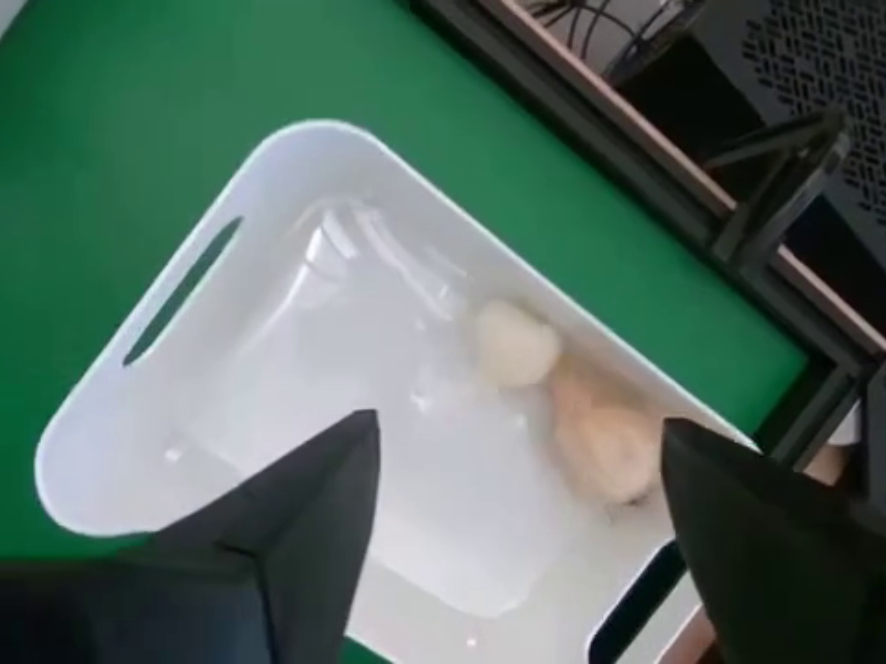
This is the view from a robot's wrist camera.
How far forward, along the gripper's axis, is the corner bin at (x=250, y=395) from the tips of the jaws?
Options: 19.8 centimetres | 32.9 centimetres | 12.0 centimetres | 7.2 centimetres
12.0 centimetres
Please report the left/right offset of the corner bin from the gripper.
Options: 10.0 centimetres right | 10.0 centimetres left
10.0 centimetres left
